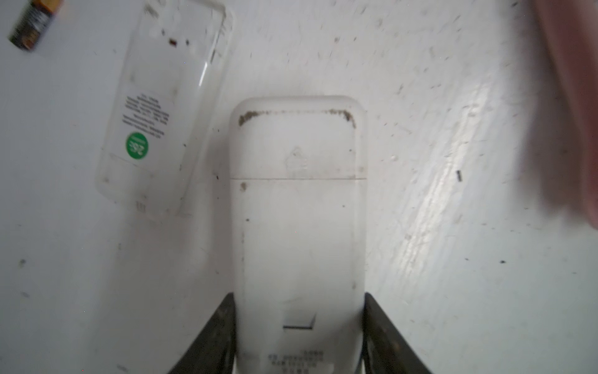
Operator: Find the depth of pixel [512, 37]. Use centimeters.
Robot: It's roughly 11.1 cm from the lens.
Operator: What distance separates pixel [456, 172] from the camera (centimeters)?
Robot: 11.9 cm from the camera.
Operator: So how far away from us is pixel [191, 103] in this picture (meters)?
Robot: Its depth is about 0.121 m.
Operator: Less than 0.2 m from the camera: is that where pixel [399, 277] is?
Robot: yes
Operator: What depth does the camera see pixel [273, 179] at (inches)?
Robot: I'd estimate 3.2 in.
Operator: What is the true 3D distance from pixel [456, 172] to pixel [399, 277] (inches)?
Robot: approx 2.6 in
